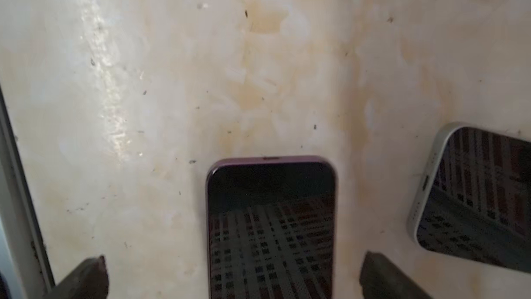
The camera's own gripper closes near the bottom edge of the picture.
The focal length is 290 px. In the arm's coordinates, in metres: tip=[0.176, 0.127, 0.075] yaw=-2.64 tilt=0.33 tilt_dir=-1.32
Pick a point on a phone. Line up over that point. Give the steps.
Phone: at (271, 198)
Where the gripper would land: (220, 192)
Error right in the image ≈ 0.029 m
Error up in the image ≈ -0.003 m
Image right, in the arm's axes = (cos(yaw), sin(yaw)) = (cos(-2.64), sin(-2.64)) = (-0.877, -0.481)
Image up, in the arm's axes = (-sin(yaw), cos(yaw)) = (0.481, -0.877)
Move = error right × image right + error up × image up = 0.029 × (-0.877, -0.481) + (-0.003) × (0.481, -0.877) = (-0.027, -0.011) m
Goal = tip + move = (0.176, 0.127) + (-0.027, -0.011) = (0.149, 0.116) m
Distance to move = √((-0.027)² + (-0.011)²) = 0.029 m
Lined up already (within 0.02 m)? 0.029 ≥ 0.02, so no
